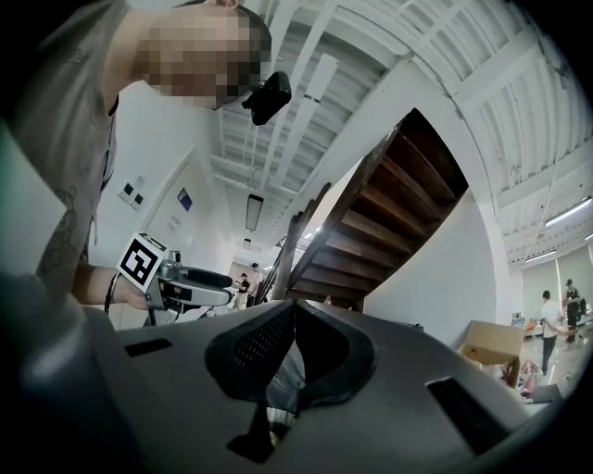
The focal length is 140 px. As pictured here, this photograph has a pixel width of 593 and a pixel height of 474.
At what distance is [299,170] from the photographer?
5.162ft

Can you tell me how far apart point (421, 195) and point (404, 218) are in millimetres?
260

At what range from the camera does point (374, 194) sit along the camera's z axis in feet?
3.436

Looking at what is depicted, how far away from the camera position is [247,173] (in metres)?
1.414

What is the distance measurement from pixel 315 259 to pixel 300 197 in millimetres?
742

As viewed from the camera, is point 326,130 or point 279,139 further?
point 279,139

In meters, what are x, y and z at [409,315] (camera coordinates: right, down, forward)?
(1.307, 0.967, 1.234)

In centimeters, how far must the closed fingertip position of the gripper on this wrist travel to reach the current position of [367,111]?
105.4

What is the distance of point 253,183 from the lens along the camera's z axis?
61.47 inches

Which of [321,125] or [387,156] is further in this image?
[321,125]

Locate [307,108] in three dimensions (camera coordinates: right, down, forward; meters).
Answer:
(0.063, -0.761, 0.695)

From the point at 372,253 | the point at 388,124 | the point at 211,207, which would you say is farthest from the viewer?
the point at 211,207

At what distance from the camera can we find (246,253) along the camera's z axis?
3.894 meters

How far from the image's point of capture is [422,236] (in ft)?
4.237

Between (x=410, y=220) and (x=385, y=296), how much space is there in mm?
1085

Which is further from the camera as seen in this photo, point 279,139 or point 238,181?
point 238,181

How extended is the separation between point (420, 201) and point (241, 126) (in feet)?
6.056

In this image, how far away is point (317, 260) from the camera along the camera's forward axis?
1.442 m

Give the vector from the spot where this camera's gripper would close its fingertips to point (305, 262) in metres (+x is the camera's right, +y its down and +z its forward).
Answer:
(0.094, 0.259, 1.326)

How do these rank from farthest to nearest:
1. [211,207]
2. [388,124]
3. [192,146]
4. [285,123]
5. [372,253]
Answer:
[211,207] → [372,253] → [285,123] → [192,146] → [388,124]

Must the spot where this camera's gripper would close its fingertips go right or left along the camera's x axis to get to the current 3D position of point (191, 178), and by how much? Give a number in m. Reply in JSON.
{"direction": "left", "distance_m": 0.957}

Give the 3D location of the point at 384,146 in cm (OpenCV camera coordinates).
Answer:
(58.4, -57.6, 76.5)

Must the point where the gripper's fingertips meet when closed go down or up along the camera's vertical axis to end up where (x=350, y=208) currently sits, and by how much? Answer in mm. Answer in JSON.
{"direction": "up", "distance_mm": 264}

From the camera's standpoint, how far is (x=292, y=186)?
1827 millimetres

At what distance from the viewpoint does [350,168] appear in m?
1.088

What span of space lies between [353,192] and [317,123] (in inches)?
26.58

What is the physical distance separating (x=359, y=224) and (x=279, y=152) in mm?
1095
